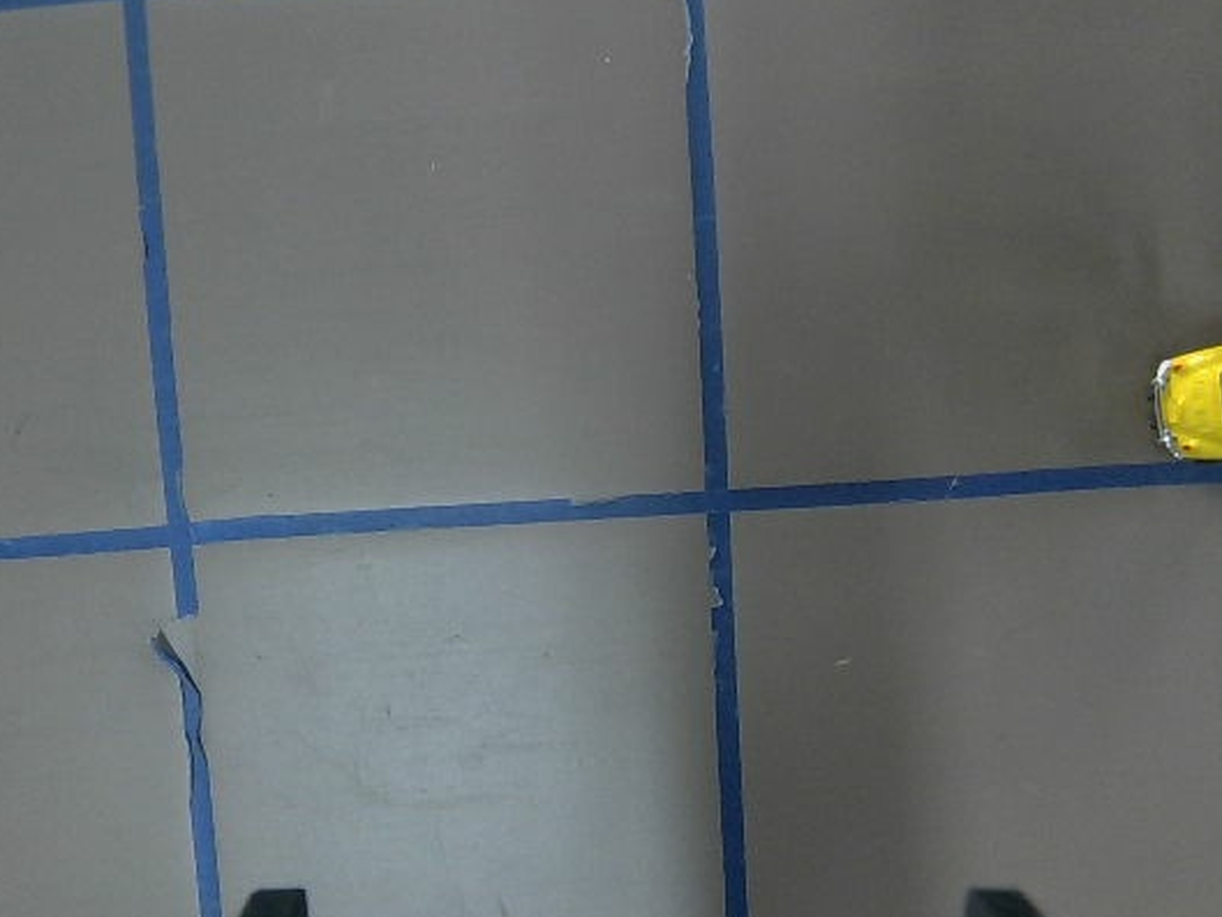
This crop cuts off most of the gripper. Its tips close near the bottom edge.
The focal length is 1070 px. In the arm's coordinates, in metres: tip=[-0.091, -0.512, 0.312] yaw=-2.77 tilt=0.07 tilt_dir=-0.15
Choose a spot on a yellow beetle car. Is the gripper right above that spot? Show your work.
Yellow beetle car: pixel (1213, 393)
Spot straight below the gripper: (617, 607)
Gap right in the image ≈ 0.239 m
Gap up in the image ≈ 0.090 m
Image right, in the arm's axes = (cos(yaw), sin(yaw)) = (cos(-2.77), sin(-2.77)) = (-0.932, -0.363)
Image up, in the arm's axes = (-sin(yaw), cos(yaw)) = (0.363, -0.932)
Move = gap right * image right + gap up * image up = 0.239 * (-0.932, -0.363) + 0.090 * (0.363, -0.932) = (-0.190, -0.171) m
New position = tip + move = (-0.091, -0.512) + (-0.190, -0.171) = (-0.281, -0.683) m
Length of the move = sqrt((-0.190)^2 + (-0.171)^2) = 0.256 m
Lined up (within 0.02 m)? 0.256 >= 0.02, so no
